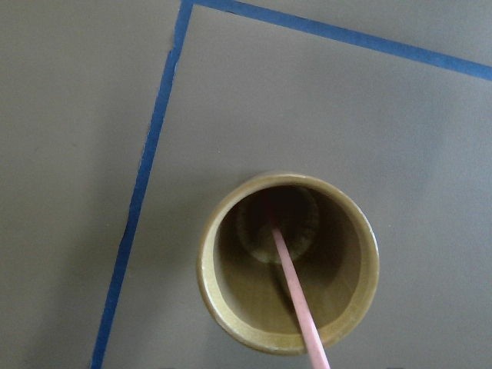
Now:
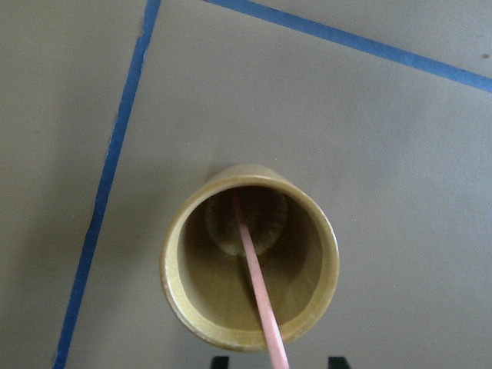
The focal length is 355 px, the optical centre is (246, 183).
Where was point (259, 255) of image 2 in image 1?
[293, 260]
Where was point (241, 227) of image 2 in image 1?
[274, 231]
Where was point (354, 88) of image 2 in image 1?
[383, 91]
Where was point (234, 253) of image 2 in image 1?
[266, 260]
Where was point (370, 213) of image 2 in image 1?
[405, 218]
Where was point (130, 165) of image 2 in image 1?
[162, 174]
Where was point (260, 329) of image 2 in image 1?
[299, 332]
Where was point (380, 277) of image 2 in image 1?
[418, 285]
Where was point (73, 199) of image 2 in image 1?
[108, 208]
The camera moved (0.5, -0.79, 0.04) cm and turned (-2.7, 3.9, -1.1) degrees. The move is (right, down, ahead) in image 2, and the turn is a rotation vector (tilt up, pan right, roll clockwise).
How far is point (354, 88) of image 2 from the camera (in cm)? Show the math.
Same point in image 1: (383, 91)
Lens distortion: small
Without the rotation = (383, 91) rotated by (2.7, -3.9, 1.1) degrees = (359, 78)
Disparity in y = 78 - 88 = -10 px
Pixels from centre = 78 - 183 = -105 px
Depth = (focal length × move down - pixels from centre × move ahead) / disparity = (355 × (-0.79) - (-105) × 0.04) / (-10) = (-280.45 - (-4.2)) / (-10) = -276.25 / (-10) = 27.6 cm
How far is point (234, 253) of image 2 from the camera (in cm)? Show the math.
Same point in image 1: (266, 260)
Lens distortion: small
Without the rotation = (266, 260) rotated by (2.7, -3.9, 1.1) degrees = (240, 243)
Disparity in y = 243 - 253 = -10 px
Pixels from centre = 243 - 183 = 60 px
Depth = (focal length × move down - pixels from centre × move ahead) / disparity = (355 × (-0.79) - 60 × 0.04) / (-10) = (-280.45 - 2.4) / (-10) = -282.85 / (-10) = 28.3 cm
